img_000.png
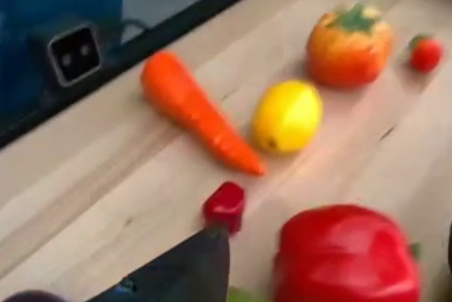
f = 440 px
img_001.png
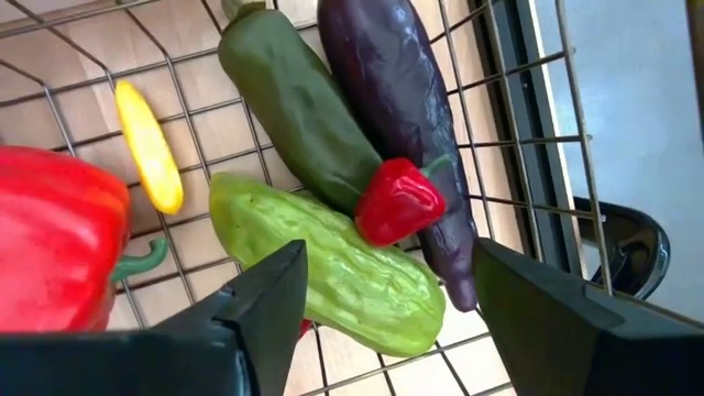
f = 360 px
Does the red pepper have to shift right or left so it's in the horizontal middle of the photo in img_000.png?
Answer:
left
